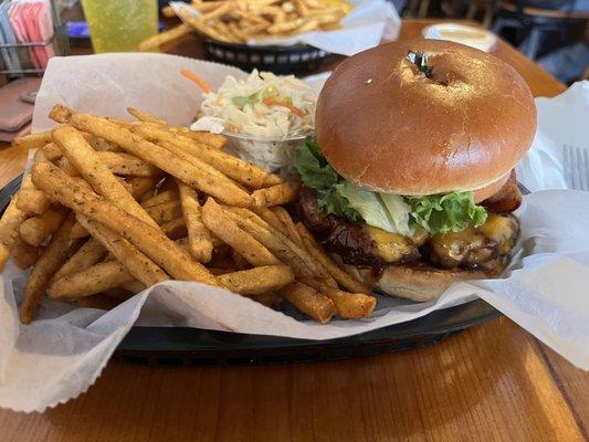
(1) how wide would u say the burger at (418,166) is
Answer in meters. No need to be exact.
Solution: 0.12 meters
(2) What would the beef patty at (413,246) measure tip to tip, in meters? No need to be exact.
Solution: 0.12 meters
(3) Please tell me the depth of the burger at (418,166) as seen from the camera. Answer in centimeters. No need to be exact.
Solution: 42 centimeters
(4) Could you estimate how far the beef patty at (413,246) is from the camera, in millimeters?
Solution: 438 millimeters
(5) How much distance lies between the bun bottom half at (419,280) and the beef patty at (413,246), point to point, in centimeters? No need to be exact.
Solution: 2 centimeters
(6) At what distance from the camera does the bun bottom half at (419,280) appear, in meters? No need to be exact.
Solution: 0.43 meters
